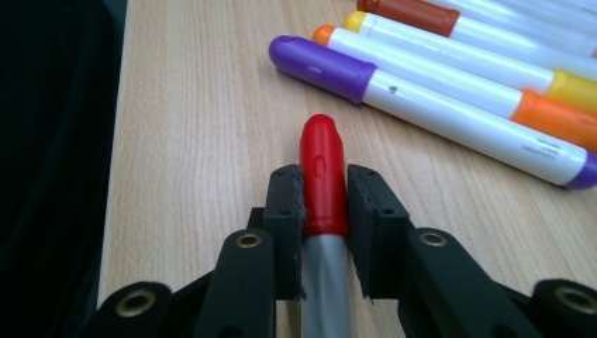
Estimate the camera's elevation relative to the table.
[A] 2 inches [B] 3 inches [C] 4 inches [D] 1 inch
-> [C]
